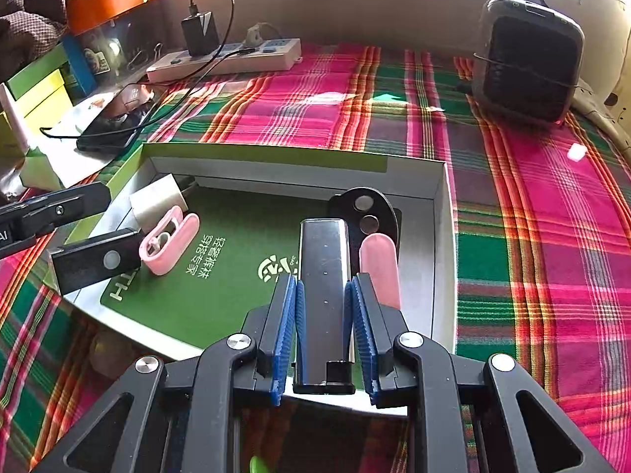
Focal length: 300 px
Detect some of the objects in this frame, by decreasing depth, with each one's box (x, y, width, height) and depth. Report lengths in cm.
- white power adapter: [243, 22, 41, 26], 39.6 cm
- black power adapter: [181, 4, 39, 52], 37.8 cm
- white power strip: [146, 39, 155, 44], 36.6 cm
- black smartphone: [77, 83, 90, 72], 27.5 cm
- green and white box: [65, 143, 392, 217], 21.3 cm
- black round object: [327, 187, 72, 89], 17.0 cm
- black speaker: [51, 228, 93, 66], 13.3 cm

